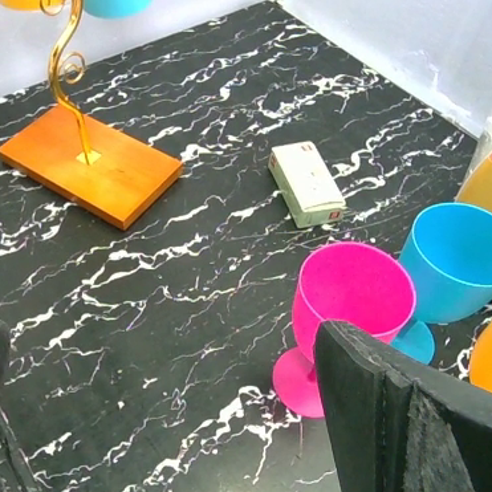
Input: Looking at the small box, how wide is it?
Output: 6.1 centimeters.
Input: Please report the distance between the lens and the small box.
Output: 60.2 centimeters.
